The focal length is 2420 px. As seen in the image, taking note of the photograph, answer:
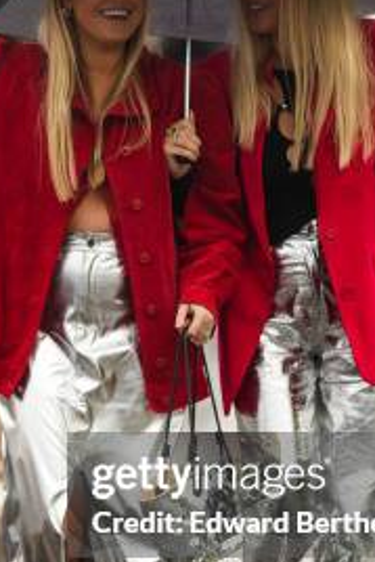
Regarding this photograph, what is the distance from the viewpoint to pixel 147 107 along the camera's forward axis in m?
5.39

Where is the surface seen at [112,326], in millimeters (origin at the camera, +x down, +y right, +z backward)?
(100, -168, -5374)

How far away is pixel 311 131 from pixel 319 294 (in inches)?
14.7

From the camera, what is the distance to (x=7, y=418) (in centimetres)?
543

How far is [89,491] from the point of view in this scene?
17.5 feet

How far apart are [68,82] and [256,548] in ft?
3.71

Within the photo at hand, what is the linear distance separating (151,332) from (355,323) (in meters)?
0.46

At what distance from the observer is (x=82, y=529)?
539 cm

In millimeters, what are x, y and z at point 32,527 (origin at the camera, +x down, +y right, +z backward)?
(543, -342, -5333)

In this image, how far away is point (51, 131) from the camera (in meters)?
5.30

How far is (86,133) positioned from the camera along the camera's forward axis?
17.6ft

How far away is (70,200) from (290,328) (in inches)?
23.0

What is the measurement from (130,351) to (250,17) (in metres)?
0.80

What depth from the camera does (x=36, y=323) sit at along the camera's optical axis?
5349 mm

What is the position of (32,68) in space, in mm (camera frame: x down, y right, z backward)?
(-477, -347, -5419)

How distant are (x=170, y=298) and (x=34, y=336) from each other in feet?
1.03

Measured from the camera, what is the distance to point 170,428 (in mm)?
5387

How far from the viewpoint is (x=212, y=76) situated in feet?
17.9
